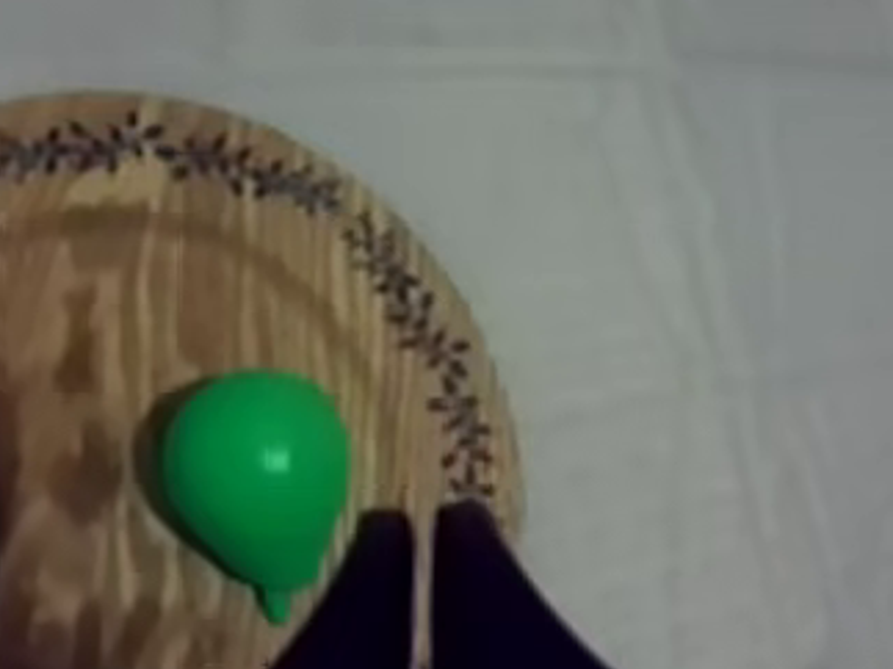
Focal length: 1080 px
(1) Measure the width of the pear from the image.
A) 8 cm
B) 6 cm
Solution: A) 8 cm
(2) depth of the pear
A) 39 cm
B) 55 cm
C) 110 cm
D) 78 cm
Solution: A) 39 cm
